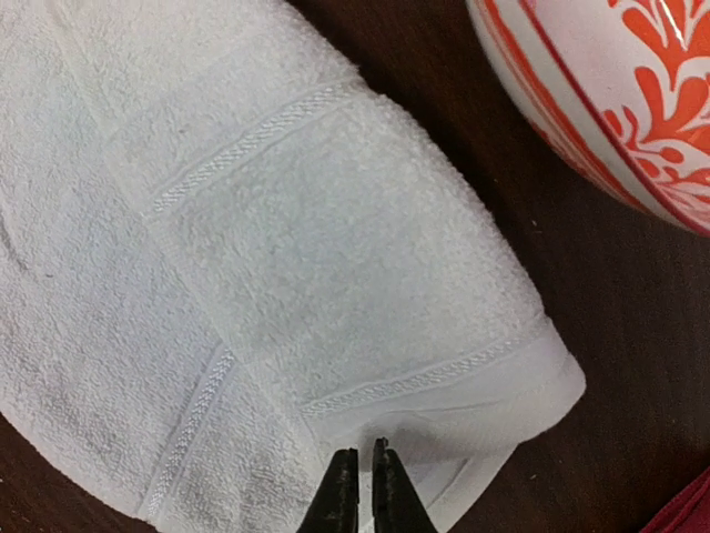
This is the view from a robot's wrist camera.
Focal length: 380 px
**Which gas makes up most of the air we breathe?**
Nitrogen

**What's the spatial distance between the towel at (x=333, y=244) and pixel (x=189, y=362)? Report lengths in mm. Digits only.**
54

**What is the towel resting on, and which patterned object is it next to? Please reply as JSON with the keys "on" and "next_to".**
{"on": "dark wooden surface", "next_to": "patterned dish"}

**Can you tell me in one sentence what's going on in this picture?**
A folded white towel lies on a dark wooden surface beside a red-and-white patterned dish, with dark gripper fingers at the bottom edge and a bit of red material in the lower right corner.

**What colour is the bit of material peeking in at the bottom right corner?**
Deep red

